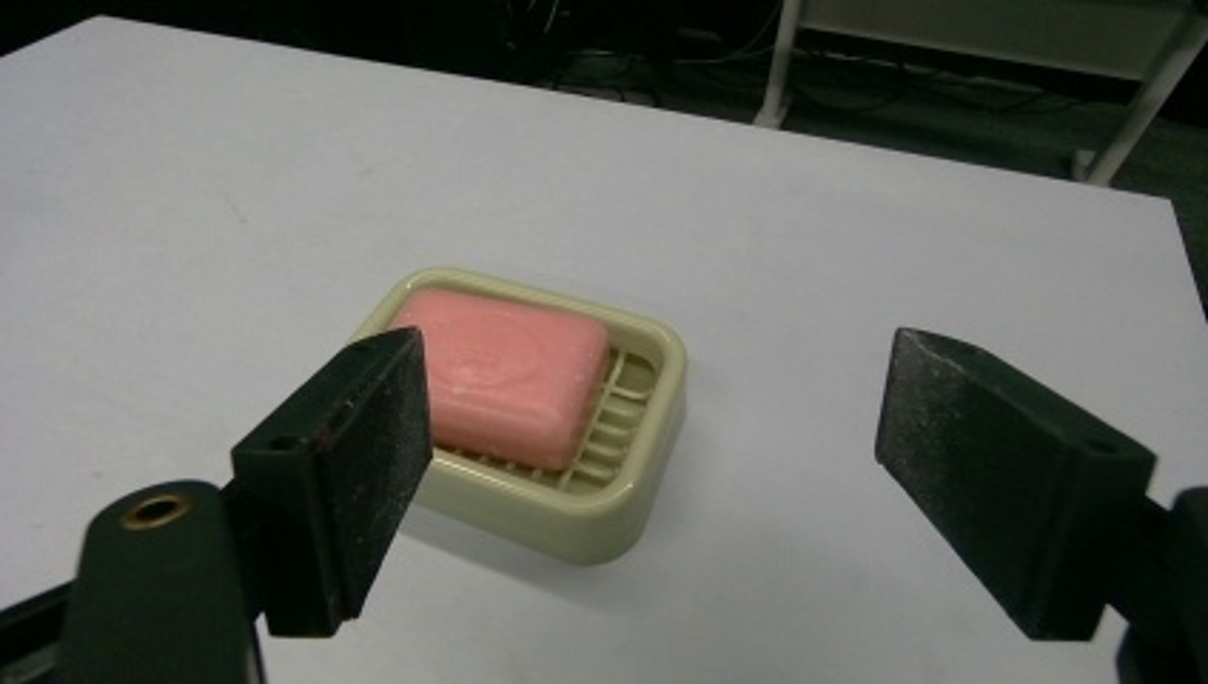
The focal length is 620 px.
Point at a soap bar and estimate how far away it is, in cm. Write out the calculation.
Pixel: (517, 354)
Edge pixels: (473, 450), (508, 303)
Size in pixels = √((508 - 473)² + (450 - 303)²) = 151 px
Real size ≈ 5.4 cm
Depth = focal length × real size / size in pixels = 620 × 5.4 / 151 = 22.2 cm
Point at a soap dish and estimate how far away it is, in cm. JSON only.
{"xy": [571, 511], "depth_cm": 18.5}
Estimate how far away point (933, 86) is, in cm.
170.5
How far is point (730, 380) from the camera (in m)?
0.254
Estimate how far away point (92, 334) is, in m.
0.282
